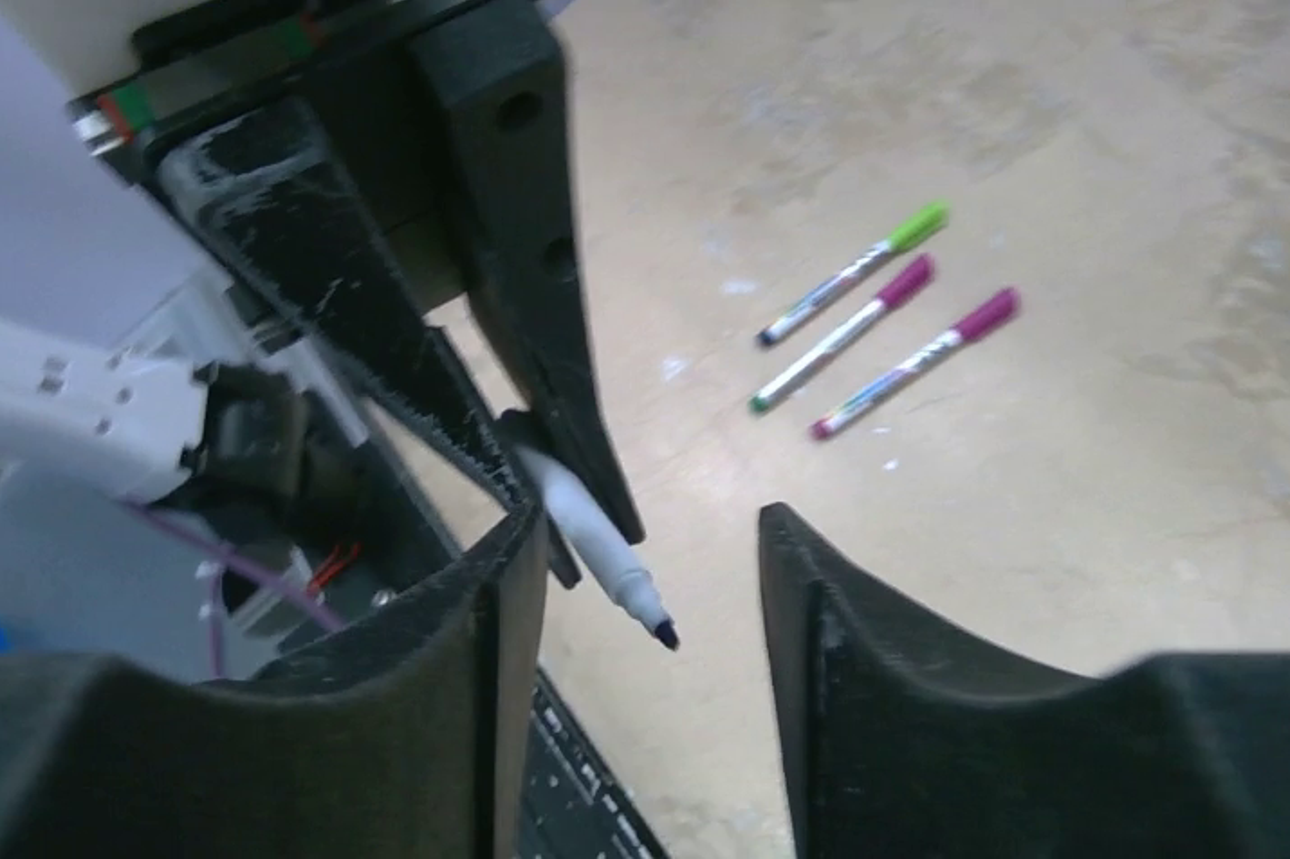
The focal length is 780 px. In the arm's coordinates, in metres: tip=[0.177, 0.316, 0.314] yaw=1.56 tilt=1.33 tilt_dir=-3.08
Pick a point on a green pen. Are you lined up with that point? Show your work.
Green pen: at (930, 219)
Going straight down, the gripper lands at: (824, 690)
Gap right in the image ≈ 0.092 m
Gap up in the image ≈ 0.273 m
Image right, in the arm's axes = (cos(yaw), sin(yaw)) = (cos(1.56), sin(1.56)) = (0.011, 1.000)
Image up, in the arm's axes = (-sin(yaw), cos(yaw)) = (-1.000, 0.011)
Move = gap right * image right + gap up * image up = 0.092 * (0.011, 1.000) + 0.273 * (-1.000, 0.011) = (-0.272, 0.095) m
New position = tip + move = (0.177, 0.316) + (-0.272, 0.095) = (-0.095, 0.411) m
Distance to move = sqrt((-0.272)^2 + 0.095^2) = 0.288 m
Lined up (within 0.02 m)? 0.288 >= 0.02, so no
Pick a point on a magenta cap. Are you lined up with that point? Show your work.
Magenta cap: at (998, 307)
Going straight down, the gripper lands at: (824, 690)
Gap right in the image ≈ 0.120 m
Gap up in the image ≈ 0.203 m
Image right, in the arm's axes = (cos(yaw), sin(yaw)) = (cos(1.56), sin(1.56)) = (0.011, 1.000)
Image up, in the arm's axes = (-sin(yaw), cos(yaw)) = (-1.000, 0.011)
Move = gap right * image right + gap up * image up = 0.120 * (0.011, 1.000) + 0.203 * (-1.000, 0.011) = (-0.202, 0.122) m
New position = tip + move = (0.177, 0.316) + (-0.202, 0.122) = (-0.025, 0.438) m
Distance to move = sqrt((-0.202)^2 + 0.122^2) = 0.236 m
Lined up (within 0.02 m)? 0.236 >= 0.02, so no
